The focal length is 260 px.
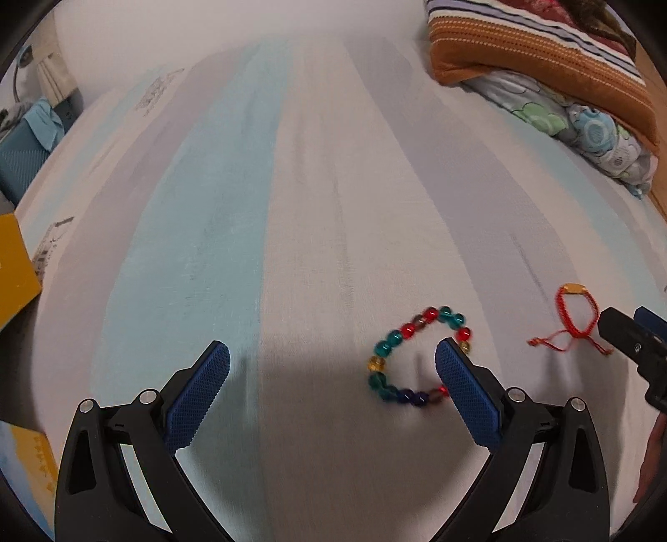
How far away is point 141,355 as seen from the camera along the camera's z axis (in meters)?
0.135

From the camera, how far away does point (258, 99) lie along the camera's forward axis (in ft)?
1.116

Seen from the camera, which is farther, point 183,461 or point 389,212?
point 389,212

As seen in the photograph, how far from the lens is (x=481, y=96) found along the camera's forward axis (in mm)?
419

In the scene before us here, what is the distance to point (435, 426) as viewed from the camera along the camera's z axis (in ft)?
0.378

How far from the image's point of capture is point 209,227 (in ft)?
0.638

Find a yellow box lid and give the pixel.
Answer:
[13,271]

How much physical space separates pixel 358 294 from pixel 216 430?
0.121 meters

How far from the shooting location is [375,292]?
161mm

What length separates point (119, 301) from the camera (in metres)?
0.156

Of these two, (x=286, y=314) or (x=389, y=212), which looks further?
(x=389, y=212)

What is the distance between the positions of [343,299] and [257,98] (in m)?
0.384

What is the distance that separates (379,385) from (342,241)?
10.3 centimetres

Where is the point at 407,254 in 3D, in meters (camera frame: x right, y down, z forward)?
(0.054, -0.014, 0.177)

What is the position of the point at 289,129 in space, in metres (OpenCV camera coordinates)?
(-0.052, -0.180, 0.280)

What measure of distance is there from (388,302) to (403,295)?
0.038ft

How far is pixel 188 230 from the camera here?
19.3 cm

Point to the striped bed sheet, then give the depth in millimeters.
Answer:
(259, 217), 199 millimeters

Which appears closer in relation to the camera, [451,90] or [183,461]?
[183,461]
